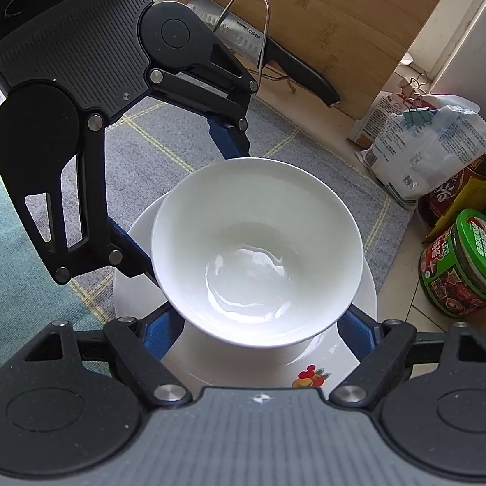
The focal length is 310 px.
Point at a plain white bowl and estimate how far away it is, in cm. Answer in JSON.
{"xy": [256, 251], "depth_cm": 17.7}
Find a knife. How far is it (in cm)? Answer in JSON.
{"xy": [238, 35], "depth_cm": 36.0}
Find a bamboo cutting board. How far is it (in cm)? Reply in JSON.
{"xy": [348, 11], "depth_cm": 29.5}
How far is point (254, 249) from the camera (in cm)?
17.7
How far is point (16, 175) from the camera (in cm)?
9.0
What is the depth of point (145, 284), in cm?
20.0
